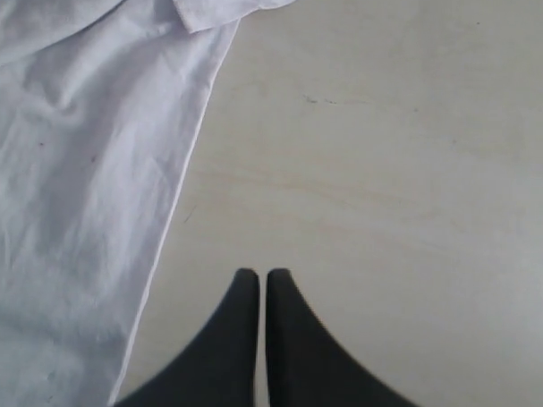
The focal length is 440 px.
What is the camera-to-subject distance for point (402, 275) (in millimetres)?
350

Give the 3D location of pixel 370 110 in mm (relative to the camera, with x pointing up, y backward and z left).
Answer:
(75, -350, -79)

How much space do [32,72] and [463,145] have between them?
330 millimetres

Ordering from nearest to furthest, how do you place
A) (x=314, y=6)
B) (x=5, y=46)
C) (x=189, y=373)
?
(x=189, y=373), (x=5, y=46), (x=314, y=6)

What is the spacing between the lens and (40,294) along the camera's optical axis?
0.279m

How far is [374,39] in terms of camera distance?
1.161 feet

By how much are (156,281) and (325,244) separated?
4.89 inches

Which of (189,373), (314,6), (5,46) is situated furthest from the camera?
(314,6)

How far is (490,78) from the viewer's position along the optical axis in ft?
1.252

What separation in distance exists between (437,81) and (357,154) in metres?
0.098

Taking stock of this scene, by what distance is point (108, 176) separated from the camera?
291 mm

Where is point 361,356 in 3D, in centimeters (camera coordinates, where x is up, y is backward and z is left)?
(-11.4, -33.8, -6.8)

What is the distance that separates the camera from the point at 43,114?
285 mm

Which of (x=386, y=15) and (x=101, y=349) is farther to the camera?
(x=386, y=15)

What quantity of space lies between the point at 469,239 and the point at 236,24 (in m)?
0.253

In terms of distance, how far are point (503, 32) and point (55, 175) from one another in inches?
15.08

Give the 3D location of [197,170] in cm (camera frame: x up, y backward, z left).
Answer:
(2.4, -31.2, 5.3)

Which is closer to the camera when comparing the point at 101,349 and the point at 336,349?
the point at 336,349

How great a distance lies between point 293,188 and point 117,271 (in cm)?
13.5

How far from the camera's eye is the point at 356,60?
349mm

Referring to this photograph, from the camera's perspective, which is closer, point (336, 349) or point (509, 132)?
point (336, 349)

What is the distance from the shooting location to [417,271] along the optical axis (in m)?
0.353

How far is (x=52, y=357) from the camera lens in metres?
0.280
